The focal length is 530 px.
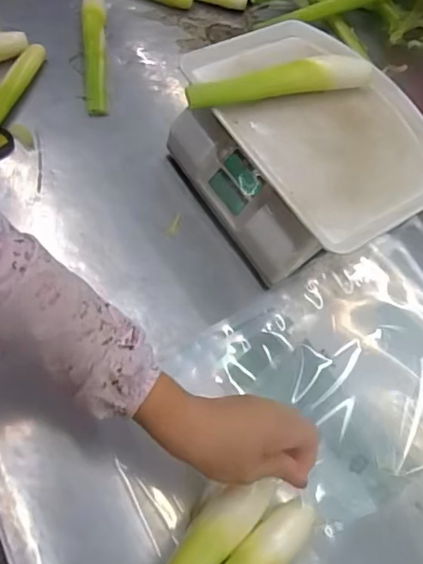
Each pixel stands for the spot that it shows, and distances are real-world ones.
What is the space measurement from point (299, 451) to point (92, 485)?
0.20 meters

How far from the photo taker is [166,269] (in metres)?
0.61

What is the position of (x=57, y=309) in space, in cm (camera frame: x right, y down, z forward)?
(-11.6, 1.9, 39.5)

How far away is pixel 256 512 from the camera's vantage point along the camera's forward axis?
0.46 meters

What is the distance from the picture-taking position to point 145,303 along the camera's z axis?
1.920ft

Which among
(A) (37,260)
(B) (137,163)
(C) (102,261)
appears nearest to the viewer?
(A) (37,260)

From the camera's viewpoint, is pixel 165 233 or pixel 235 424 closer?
pixel 235 424

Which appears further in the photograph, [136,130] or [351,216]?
[136,130]

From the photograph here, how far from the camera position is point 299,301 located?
2.005 ft

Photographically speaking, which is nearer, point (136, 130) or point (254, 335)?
point (254, 335)

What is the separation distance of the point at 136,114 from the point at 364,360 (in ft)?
1.40

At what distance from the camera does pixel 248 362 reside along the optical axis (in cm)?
58.0

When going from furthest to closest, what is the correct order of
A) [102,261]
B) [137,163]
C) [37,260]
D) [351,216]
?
[137,163]
[102,261]
[351,216]
[37,260]

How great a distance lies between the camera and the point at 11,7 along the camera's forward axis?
74.5cm

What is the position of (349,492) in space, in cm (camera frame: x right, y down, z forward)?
(12.8, 19.4, 51.9)

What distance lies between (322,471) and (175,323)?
20.6 cm

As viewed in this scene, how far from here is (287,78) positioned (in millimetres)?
581

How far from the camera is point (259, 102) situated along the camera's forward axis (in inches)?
22.62

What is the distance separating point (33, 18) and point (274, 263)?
522 mm

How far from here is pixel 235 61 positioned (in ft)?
2.00

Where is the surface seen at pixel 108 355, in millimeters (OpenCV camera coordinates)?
(-77, 54, 399)

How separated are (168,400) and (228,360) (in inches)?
6.56

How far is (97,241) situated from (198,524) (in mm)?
315
